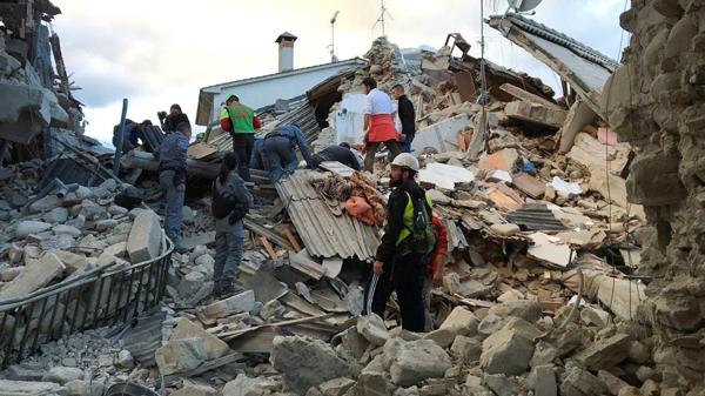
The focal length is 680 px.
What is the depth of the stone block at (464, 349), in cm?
486.7
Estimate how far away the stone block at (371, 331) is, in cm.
535.5
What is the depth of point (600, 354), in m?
4.12
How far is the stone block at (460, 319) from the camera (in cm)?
545.3
